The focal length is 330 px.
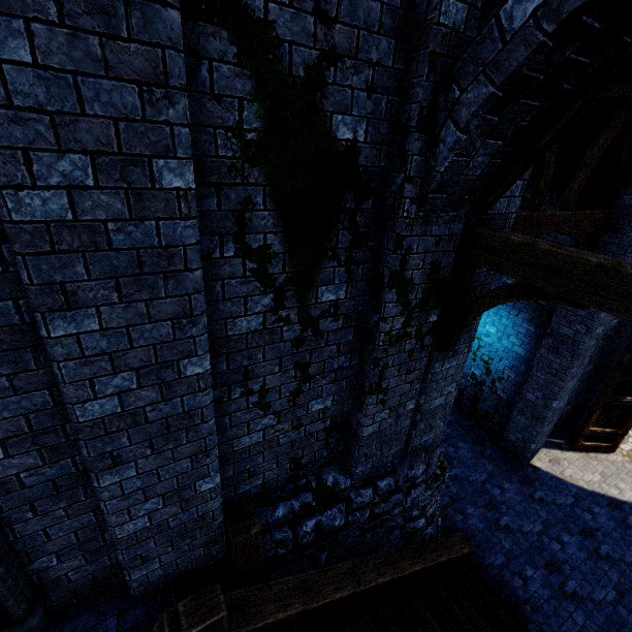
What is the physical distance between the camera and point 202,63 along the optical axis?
2175 millimetres

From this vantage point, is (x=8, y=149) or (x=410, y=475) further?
(x=410, y=475)

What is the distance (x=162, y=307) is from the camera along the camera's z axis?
8.03ft

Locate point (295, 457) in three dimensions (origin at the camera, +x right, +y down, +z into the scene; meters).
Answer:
(-0.27, 1.92, 4.48)

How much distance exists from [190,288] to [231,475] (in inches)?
103

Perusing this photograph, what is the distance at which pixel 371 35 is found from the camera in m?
2.61

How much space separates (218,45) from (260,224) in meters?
1.21

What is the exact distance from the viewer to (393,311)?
373 centimetres

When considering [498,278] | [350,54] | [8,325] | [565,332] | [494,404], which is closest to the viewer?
[8,325]

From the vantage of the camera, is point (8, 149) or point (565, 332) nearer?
point (8, 149)

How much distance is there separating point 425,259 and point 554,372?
6.85 meters

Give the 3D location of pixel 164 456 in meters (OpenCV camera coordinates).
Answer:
(-1.38, 1.29, 3.05)

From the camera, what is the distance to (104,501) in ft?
9.65

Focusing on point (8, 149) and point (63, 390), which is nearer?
point (8, 149)

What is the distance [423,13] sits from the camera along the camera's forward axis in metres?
2.62

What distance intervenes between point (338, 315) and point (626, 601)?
879 cm

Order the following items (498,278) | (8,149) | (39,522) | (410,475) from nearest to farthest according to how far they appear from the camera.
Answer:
(8,149) < (39,522) < (410,475) < (498,278)

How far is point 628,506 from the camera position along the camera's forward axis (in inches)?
333

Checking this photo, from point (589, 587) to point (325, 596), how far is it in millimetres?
6516

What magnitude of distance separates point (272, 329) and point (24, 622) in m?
3.48

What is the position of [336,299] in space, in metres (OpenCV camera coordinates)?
(0.22, -0.17, 3.62)

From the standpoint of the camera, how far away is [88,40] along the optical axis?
1.68m

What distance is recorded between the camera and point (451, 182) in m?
3.15
